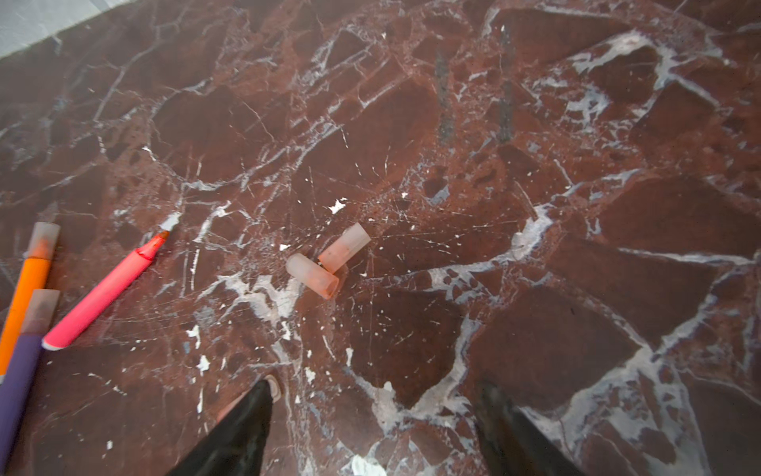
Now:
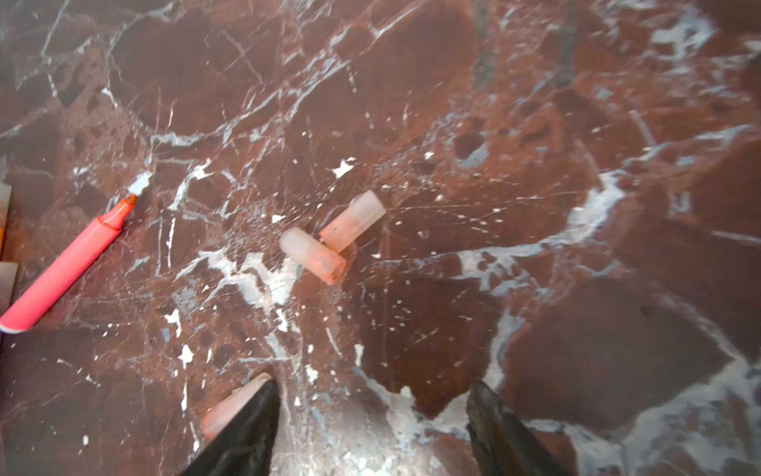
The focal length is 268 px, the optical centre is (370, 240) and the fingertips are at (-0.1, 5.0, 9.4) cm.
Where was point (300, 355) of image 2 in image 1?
[301, 360]
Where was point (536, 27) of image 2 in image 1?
[483, 100]
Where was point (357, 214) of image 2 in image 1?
[348, 242]
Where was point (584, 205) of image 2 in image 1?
[523, 230]
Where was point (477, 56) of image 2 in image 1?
[439, 120]
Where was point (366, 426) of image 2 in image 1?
[355, 417]
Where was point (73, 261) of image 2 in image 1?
[111, 286]
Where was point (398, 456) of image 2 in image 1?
[382, 442]
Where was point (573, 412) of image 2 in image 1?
[522, 396]
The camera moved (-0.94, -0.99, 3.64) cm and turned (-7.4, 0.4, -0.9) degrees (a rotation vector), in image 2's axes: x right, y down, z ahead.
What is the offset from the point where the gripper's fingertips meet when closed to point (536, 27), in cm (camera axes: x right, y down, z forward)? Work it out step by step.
Same point in image 1: (483, 100)
Lens distortion: small
With the camera's turn undone = (483, 100) rotated by (7.4, -0.4, 0.9) degrees = (492, 55)
Disparity in x = 492 − 536 = -44 px
Pixels from centre = 492 − 370 = 122 px
Depth = (focal length × move right − pixels from centre × move ahead) ÷ disparity = (268 × (-0.94) − 122 × 3.64) ÷ (-44) = (-251.92 − 444.08) ÷ (-44) = -696 ÷ (-44) = 15.8 cm
Right of the camera ≈ 9.9 cm
Down from the camera ≈ -11.7 cm
From the fingertips = (right, down, depth) − fingertips = (9.9, -11.7, 15.8) − (-0.1, 5.0, 9.4) = (10.0, -16.7, 6.4) cm
If I closed now, would that point be between the fingertips? no
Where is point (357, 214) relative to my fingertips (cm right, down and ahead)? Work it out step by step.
Same point in image 1: (348, 242)
Lens distortion: small
With the camera's turn undone = (348, 242) rotated by (7.4, -0.4, 0.9) degrees = (346, 207)
Disparity in x = 346 − 357 = -11 px
Pixels from centre = 346 − 370 = -24 px
Depth = (focal length × move right − pixels from centre × move ahead) ÷ disparity = (268 × (-0.94) − (-24) × 3.64) ÷ (-11) = (-251.92 − (-87.36)) ÷ (-11) = -164.56 ÷ (-11) = 15.0 cm
Right of the camera ≈ -0.7 cm
Down from the camera ≈ -1.3 cm
From the fingertips = (right, down, depth) − fingertips = (-0.7, -1.3, 15.0) − (-0.1, 5.0, 9.4) = (-0.6, -6.3, 5.6) cm
If I closed now, would that point be between the fingertips? no
